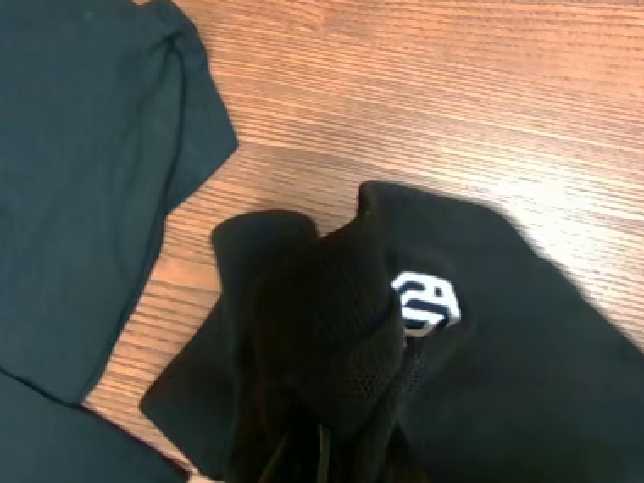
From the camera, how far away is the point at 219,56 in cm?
37.7

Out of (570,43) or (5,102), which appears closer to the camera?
(570,43)

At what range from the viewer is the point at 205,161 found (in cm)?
36.5

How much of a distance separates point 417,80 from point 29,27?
0.266 m

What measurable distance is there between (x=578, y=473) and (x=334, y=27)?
32.2 cm

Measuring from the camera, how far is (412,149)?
361 millimetres

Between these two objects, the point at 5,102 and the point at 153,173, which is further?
the point at 5,102

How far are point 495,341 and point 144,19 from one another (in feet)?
0.971

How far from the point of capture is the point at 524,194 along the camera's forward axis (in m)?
0.353

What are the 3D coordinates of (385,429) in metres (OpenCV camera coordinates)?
(0.009, 0.028, 0.081)

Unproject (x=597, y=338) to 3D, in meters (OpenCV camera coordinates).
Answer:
(0.176, 0.062, 0.342)

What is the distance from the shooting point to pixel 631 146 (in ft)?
1.143

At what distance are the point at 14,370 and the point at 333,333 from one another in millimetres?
339

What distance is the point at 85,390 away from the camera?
1.200ft

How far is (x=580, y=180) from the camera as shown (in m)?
0.350

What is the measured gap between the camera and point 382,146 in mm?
363

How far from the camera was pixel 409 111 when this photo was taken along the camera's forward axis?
363 mm

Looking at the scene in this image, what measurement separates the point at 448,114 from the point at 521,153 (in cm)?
5.4

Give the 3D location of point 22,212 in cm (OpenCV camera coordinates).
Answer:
(-19.7, -1.9, 37.2)

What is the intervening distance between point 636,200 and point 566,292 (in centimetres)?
7.6

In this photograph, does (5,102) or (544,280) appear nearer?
(544,280)
